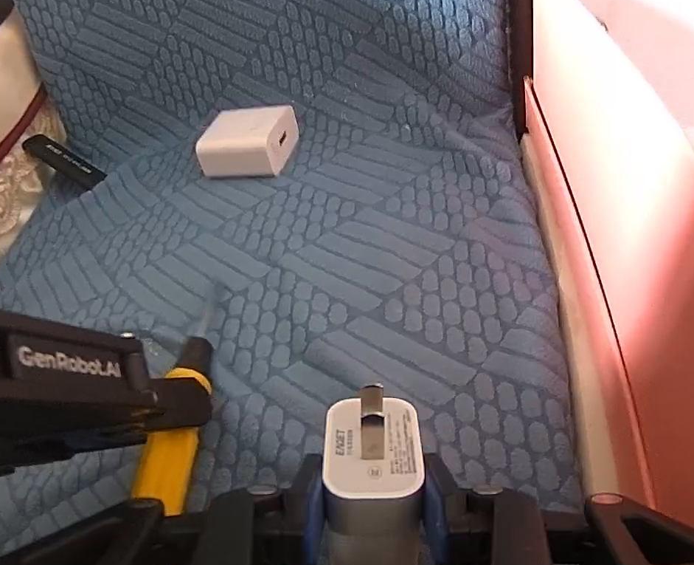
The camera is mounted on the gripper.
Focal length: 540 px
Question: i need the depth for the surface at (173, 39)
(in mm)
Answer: ~361 mm

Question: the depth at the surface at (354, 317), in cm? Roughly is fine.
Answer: ~25 cm

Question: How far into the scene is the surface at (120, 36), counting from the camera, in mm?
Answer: ~359 mm

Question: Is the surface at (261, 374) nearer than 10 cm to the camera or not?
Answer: nope

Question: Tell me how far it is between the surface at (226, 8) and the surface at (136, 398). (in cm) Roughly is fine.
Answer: ~31 cm

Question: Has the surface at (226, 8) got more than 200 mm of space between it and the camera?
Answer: yep

